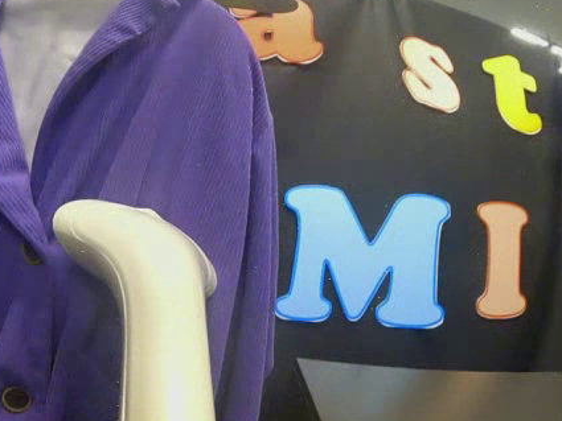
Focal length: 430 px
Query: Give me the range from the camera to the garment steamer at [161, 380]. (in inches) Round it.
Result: Depth: 4 in.
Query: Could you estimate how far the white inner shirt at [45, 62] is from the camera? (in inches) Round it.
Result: Maybe 12 in.
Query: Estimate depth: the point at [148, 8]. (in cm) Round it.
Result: Depth: 29 cm.
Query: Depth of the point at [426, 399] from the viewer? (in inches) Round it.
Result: 18 in.
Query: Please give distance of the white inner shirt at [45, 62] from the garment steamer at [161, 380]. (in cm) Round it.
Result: It comes to 31 cm.
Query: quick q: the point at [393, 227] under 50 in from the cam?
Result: yes
